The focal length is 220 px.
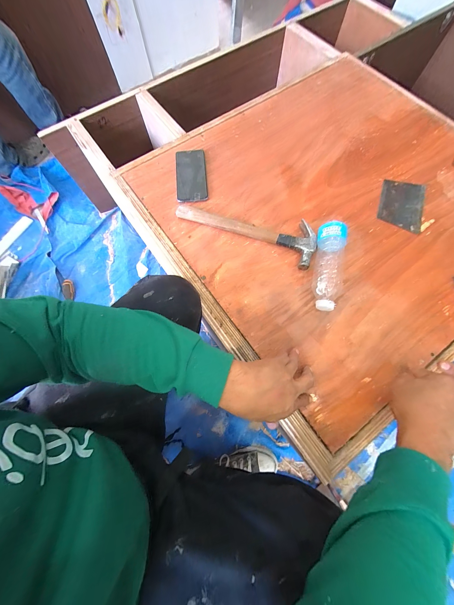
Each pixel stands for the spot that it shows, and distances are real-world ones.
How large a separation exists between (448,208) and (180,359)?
2.215ft

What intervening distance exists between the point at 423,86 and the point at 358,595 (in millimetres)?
1731

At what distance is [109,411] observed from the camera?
1.147ft

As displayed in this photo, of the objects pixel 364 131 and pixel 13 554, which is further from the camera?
pixel 364 131

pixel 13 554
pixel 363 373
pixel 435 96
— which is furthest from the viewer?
pixel 435 96

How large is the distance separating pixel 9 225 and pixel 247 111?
3.326 feet

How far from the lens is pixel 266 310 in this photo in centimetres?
43.5

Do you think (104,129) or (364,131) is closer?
(364,131)

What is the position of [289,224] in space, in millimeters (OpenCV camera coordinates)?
(142, -179, 497)

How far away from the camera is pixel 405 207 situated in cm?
50.6

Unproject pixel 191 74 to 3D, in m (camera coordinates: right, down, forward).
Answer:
(-0.113, -0.725, 0.694)

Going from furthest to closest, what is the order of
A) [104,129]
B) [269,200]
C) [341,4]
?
[341,4]
[104,129]
[269,200]

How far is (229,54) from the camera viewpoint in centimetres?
71.8

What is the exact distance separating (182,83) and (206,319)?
780 millimetres

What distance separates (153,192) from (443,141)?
74.9 cm

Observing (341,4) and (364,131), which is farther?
(341,4)

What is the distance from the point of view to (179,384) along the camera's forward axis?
25.5cm

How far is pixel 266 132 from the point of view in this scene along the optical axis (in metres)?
0.572

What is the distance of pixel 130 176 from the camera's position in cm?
54.7

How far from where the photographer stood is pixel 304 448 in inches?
14.42

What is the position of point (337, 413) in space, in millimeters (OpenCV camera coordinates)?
(193, 194, 379)

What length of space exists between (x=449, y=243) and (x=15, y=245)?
4.541 ft

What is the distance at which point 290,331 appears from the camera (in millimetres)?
423
